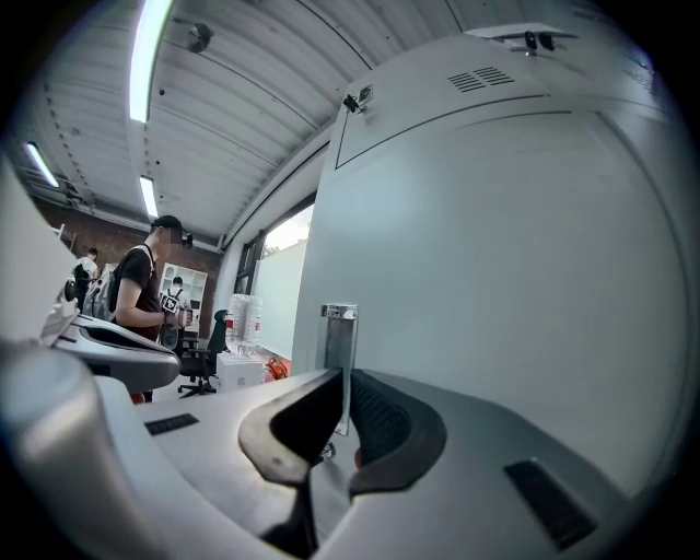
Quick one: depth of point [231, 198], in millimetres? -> Looks like 2061 mm.
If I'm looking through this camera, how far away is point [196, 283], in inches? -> Roughly 112.5 in.
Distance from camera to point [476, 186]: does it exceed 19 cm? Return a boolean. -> False
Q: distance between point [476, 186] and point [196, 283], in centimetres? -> Just about 442.4 cm.
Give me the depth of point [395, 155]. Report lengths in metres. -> 0.130 m, roughly.
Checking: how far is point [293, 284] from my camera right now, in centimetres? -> Its depth is about 162.7 cm.
